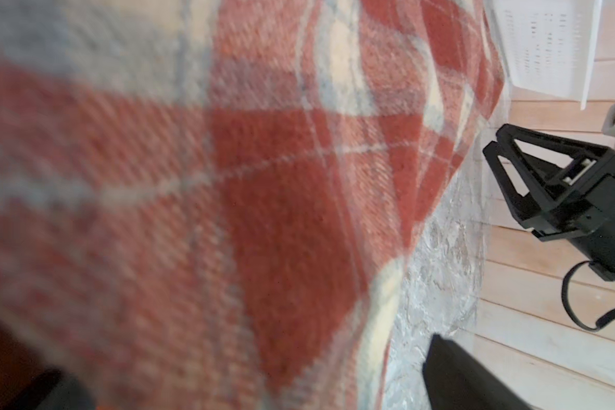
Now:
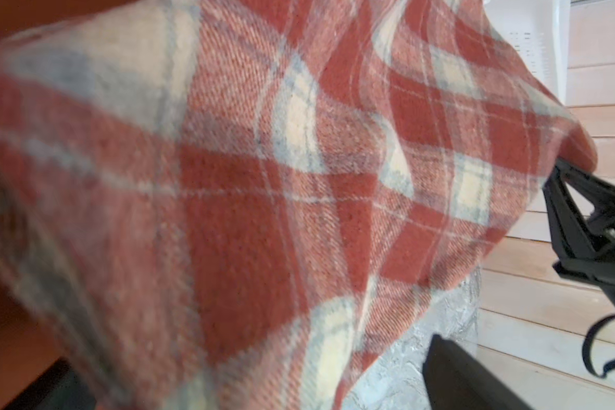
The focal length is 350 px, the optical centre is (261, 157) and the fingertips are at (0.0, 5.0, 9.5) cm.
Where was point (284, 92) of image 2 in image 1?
[325, 18]
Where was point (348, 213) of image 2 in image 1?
[400, 161]
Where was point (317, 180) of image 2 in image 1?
[367, 124]
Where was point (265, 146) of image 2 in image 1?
[311, 91]
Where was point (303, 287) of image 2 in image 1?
[361, 261]
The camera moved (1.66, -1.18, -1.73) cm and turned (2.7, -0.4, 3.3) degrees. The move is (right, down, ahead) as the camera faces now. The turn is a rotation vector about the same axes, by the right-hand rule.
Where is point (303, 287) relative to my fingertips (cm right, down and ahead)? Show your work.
Match in image 1: (361, 261)
Lens distortion: small
Corrected for the turn = (361, 261) rotated by (-2.7, 0.4, -3.3) degrees = (372, 273)
Shift in x = 372 − 303 = 69 px
Pixels from centre = 372 − 261 = 111 px
Depth = (focal length × move right − pixels from centre × move ahead) / shift = (350 × 1.66 − 111 × (-1.73)) / 69 = (581 − (-192.03)) / 69 = 773.03 / 69 = 11.2 cm
Right of the camera ≈ 1.3 cm
Down from the camera ≈ 3.9 cm
Offset = (right, down, depth) − fingertips = (1.3, 3.9, 11.2) − (0.0, 5.0, 9.5) = (1.3, -1.1, 1.7) cm
Would closing now pinch that exact spot? no
